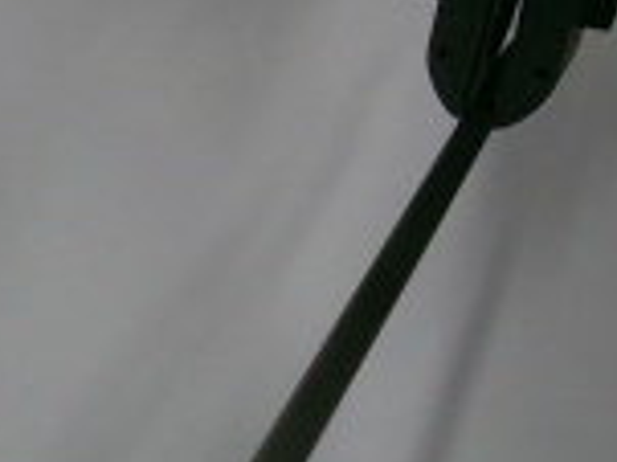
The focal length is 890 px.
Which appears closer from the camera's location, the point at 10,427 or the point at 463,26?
the point at 463,26

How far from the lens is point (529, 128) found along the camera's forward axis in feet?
0.850

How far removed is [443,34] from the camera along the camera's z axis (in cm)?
16.5

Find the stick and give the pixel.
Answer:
(373, 296)

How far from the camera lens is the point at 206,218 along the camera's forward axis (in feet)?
0.751

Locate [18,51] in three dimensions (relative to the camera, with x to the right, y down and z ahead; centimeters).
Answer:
(-8.7, -5.4, 25.9)

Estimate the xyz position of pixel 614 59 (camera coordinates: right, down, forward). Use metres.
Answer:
(0.088, -0.050, 0.279)

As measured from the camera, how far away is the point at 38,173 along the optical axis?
0.761ft

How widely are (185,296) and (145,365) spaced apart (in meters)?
0.021

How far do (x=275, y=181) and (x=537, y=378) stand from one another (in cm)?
8.2

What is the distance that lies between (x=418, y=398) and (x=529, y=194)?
7.0 cm

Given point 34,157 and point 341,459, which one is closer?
point 341,459

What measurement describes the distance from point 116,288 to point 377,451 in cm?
7.3

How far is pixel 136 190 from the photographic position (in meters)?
0.232

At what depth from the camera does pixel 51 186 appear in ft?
0.754

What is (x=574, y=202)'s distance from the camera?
9.61 inches

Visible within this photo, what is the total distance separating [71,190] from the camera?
230 mm
